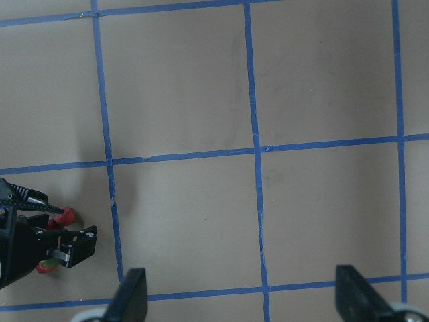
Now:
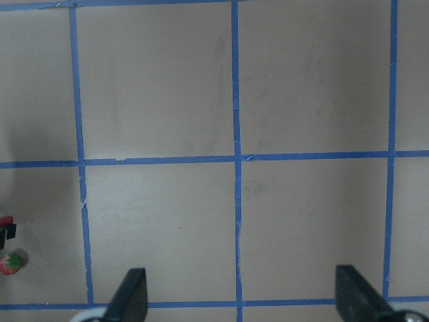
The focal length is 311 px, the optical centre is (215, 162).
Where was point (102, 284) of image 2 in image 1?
hidden
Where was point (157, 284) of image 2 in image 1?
[186, 274]
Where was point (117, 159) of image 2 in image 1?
[143, 157]
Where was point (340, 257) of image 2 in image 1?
[357, 239]
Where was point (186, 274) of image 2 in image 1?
[213, 264]
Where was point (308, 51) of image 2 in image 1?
[318, 46]
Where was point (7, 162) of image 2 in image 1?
[39, 165]
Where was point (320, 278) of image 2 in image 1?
[341, 260]
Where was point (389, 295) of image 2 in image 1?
[407, 273]
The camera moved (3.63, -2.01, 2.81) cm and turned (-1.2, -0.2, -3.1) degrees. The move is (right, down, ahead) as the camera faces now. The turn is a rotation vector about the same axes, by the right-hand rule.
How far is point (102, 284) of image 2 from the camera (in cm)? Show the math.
In image 1: hidden, so can't triangulate
Estimated depth ≈ 50.4 cm
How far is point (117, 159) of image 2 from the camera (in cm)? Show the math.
In image 1: (143, 157)
Lens distortion: small
Corrected for the turn = (143, 157) rotated by (1.2, 0.2, 3.1) degrees = (145, 147)
Parallax in x = 145 − 117 = 28 px
Pixels from centre = 145 − 215 = -70 px
Depth = (focal length × move right − pixels from centre × move ahead) ÷ parallax = (311 × 3.63 − (-70) × 2.81) ÷ 28 = (1128.93 − (-196.7)) ÷ 28 = 1325.63 ÷ 28 = 47.3 cm
